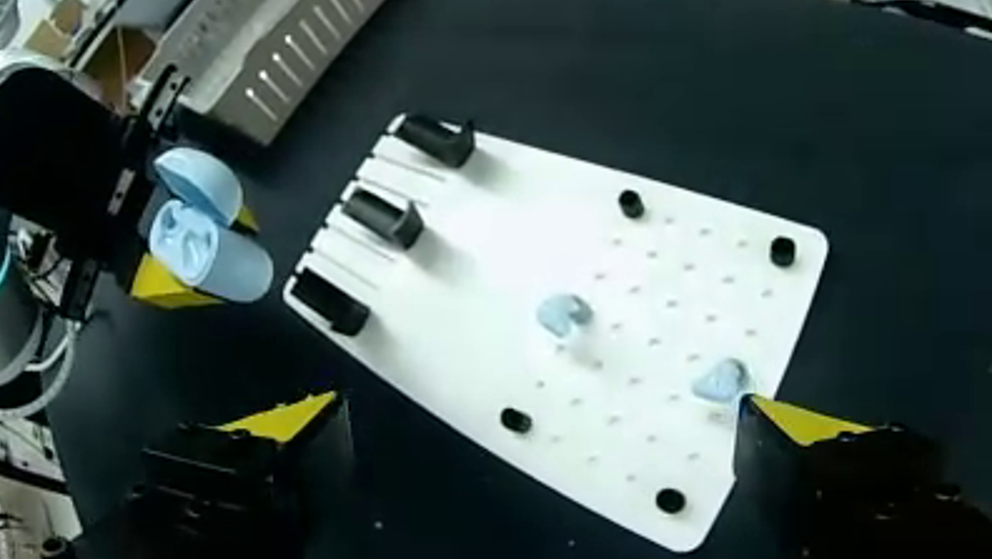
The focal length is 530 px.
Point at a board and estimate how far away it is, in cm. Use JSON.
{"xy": [487, 264], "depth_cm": 28.5}
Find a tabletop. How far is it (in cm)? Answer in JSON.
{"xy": [985, 156], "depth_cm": 21.4}
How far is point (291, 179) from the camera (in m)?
0.405
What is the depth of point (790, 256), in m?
0.219
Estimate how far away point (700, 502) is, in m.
0.189
